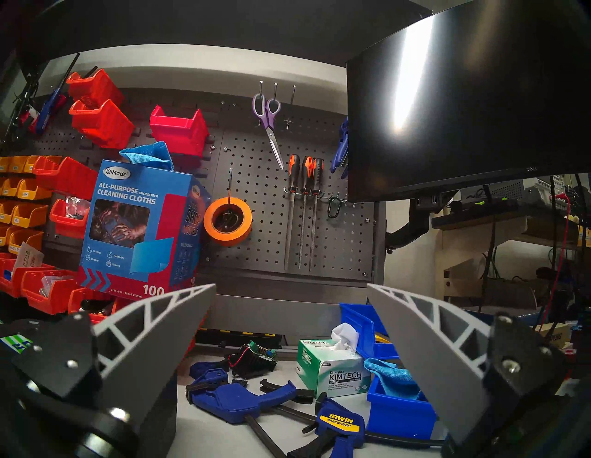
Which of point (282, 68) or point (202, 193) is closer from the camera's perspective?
point (202, 193)

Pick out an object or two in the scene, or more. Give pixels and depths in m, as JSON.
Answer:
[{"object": "green tissue box", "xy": [332, 368], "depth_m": 0.397}]

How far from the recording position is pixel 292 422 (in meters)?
0.31

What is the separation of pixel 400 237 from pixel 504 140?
32.3 cm

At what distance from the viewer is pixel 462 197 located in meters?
0.65

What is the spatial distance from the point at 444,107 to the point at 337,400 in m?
0.54

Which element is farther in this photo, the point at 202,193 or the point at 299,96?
the point at 299,96

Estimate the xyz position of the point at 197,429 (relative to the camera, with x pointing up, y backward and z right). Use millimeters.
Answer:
(-280, -258, -131)

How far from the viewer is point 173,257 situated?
37.5 centimetres

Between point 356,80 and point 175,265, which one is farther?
point 356,80

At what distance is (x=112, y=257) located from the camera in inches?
13.97

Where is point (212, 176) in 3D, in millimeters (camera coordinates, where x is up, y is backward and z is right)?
(138, -596, -213)

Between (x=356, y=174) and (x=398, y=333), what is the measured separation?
0.39 meters

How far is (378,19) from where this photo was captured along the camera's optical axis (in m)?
0.50

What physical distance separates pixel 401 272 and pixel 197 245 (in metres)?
0.65

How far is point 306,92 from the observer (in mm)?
807

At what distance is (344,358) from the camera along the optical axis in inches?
16.08

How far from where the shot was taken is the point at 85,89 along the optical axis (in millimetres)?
435
